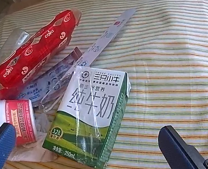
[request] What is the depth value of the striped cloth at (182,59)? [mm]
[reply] 218mm
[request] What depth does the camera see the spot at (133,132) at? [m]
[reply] 0.193m
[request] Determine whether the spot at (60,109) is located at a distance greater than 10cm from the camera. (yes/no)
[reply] Yes
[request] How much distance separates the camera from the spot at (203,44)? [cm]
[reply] 22.0cm
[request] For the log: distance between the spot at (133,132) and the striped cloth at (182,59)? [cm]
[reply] 11.8cm
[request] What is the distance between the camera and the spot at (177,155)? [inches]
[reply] 3.3in
